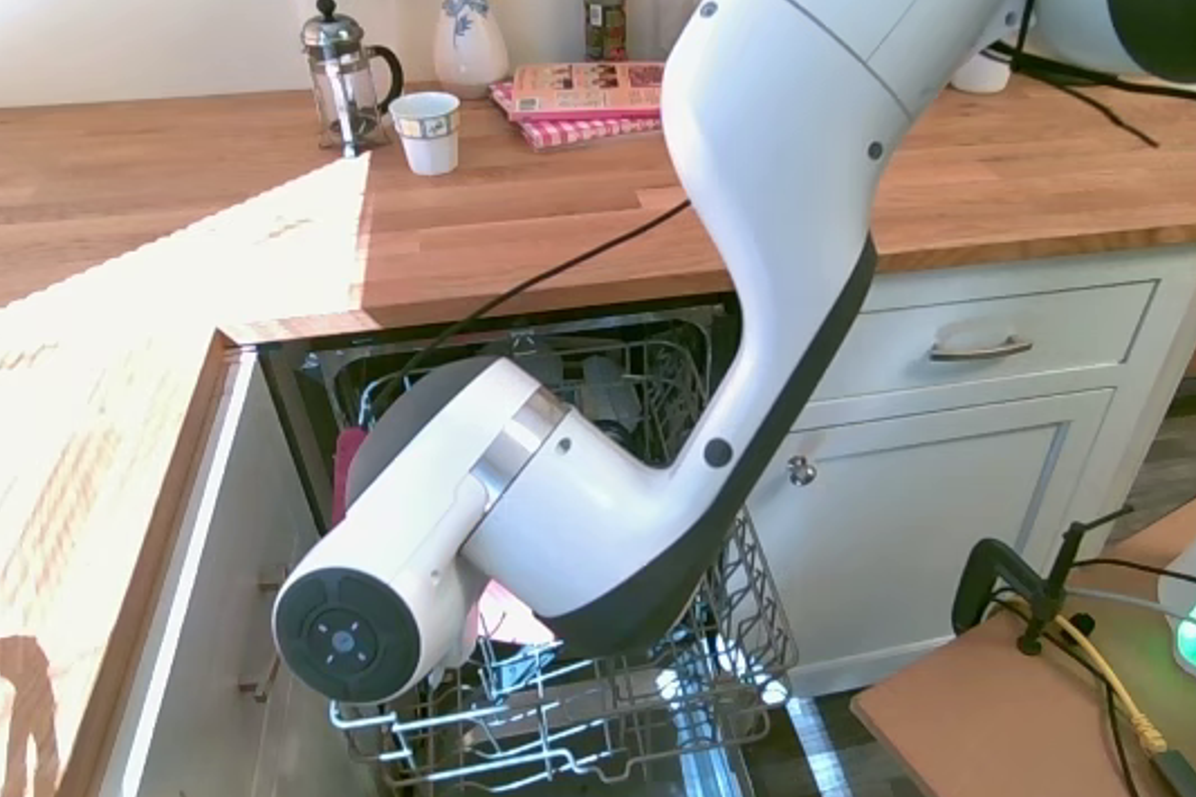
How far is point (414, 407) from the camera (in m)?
0.435
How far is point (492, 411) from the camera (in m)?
0.434
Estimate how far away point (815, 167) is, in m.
0.368
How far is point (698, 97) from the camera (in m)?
0.371
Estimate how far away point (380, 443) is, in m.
0.439
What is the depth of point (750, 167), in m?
0.370
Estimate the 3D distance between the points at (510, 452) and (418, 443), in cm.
4.4
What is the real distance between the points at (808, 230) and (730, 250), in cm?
3.6
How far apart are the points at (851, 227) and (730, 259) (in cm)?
5.4
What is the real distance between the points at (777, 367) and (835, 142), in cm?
10.3
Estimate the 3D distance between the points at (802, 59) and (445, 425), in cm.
22.9
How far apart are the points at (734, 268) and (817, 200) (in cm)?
4.8
